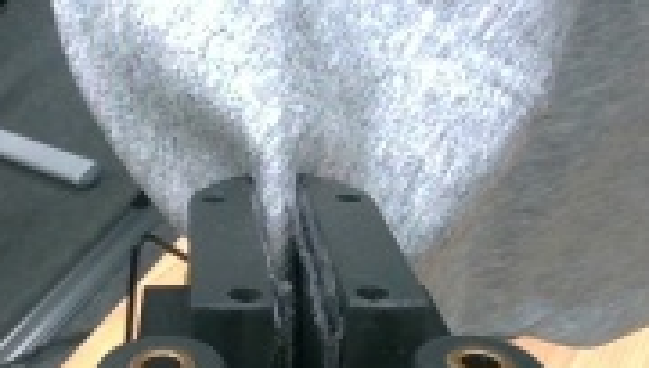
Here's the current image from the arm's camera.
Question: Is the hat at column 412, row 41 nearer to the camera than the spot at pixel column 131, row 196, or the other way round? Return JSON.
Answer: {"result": "hat at column 412, row 41"}

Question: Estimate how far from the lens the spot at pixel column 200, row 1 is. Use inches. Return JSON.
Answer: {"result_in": 5.0}

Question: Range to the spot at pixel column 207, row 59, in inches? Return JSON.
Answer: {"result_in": 4.6}

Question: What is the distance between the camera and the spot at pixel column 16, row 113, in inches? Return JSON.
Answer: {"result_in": 75.9}

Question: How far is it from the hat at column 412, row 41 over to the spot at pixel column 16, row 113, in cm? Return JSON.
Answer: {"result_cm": 196.0}

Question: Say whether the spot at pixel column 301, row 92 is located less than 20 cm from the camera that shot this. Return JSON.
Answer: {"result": true}

